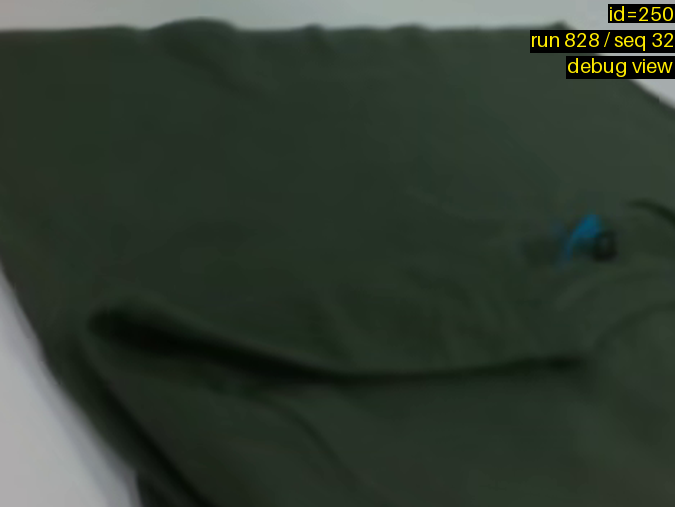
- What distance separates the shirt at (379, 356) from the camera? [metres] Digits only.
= 0.332
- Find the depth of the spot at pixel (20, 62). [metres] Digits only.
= 0.428
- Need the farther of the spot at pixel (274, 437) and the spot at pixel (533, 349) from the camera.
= spot at pixel (533, 349)
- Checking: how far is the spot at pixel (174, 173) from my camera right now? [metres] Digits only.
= 0.394
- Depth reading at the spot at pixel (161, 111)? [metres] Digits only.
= 0.433
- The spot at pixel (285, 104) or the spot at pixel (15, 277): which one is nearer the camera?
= spot at pixel (15, 277)
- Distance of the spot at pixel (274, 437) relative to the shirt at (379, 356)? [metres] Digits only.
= 0.064
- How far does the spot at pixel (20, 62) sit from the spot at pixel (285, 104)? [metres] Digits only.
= 0.138
